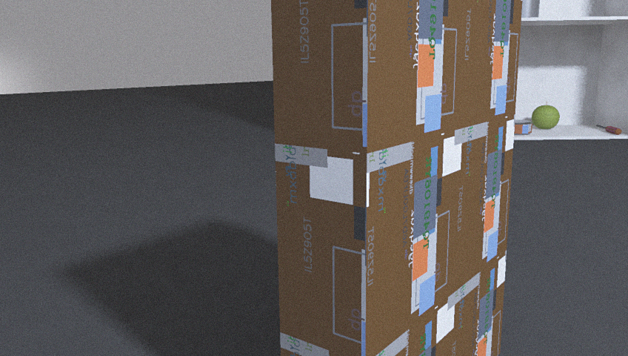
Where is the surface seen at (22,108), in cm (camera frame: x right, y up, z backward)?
(-141.3, 33.6, -270.3)

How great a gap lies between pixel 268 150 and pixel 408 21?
3.778 ft

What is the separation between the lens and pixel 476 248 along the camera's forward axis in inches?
14.31

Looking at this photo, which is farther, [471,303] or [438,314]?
[471,303]

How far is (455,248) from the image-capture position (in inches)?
13.17

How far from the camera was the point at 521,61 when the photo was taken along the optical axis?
1718mm

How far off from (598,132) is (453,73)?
4.836 feet

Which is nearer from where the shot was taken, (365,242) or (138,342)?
(365,242)

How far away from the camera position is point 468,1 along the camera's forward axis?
307 mm

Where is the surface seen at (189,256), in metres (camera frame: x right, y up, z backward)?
(-0.146, -0.092, -0.655)

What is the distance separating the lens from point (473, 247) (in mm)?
359

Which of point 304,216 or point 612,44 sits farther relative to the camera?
point 612,44

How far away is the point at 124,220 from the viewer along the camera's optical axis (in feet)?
2.63

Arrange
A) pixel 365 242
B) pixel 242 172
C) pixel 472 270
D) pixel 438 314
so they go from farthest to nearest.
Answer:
pixel 242 172 > pixel 472 270 > pixel 438 314 > pixel 365 242

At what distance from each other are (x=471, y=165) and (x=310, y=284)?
13.1cm

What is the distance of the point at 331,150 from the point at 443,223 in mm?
98

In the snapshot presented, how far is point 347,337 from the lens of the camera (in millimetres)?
267

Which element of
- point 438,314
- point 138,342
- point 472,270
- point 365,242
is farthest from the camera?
point 138,342

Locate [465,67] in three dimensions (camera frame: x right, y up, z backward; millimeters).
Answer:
(86, 62, -315)

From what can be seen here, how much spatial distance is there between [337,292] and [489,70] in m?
0.17

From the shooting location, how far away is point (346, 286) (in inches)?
10.31

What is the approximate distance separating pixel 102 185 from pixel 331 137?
87.1cm

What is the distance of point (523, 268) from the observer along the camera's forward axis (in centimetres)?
60.5
